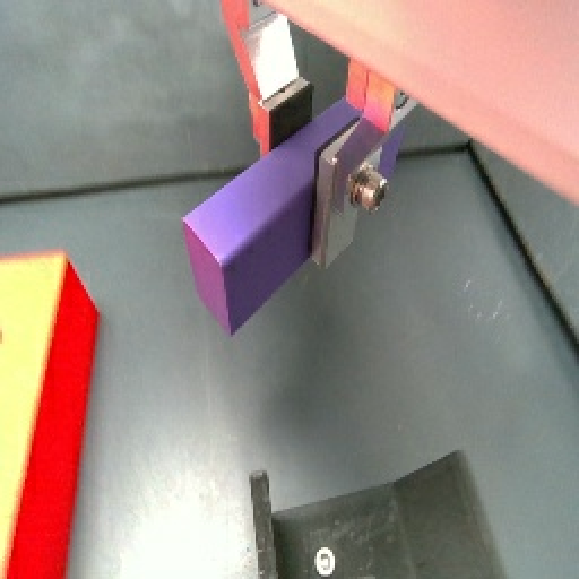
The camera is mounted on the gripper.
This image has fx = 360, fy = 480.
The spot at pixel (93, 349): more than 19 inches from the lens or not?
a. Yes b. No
b
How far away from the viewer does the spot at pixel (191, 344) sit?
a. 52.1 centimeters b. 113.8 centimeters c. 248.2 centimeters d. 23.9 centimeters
d
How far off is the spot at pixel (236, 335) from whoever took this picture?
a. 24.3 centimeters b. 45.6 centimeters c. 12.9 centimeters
a
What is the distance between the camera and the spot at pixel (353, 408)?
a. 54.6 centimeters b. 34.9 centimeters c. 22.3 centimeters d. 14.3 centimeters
c
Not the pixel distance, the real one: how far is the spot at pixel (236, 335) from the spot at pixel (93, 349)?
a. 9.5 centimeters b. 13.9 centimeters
a
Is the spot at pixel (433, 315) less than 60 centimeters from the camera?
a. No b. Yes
b
